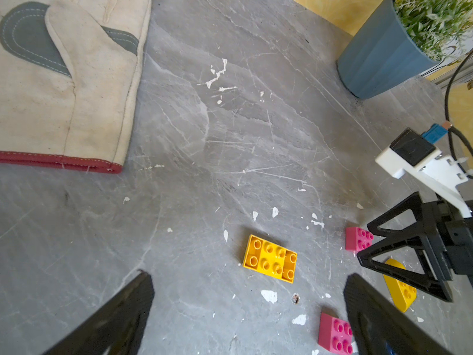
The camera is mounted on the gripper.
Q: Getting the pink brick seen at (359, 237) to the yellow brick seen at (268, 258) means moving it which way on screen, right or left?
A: left
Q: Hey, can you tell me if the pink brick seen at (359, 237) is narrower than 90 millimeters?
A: Yep
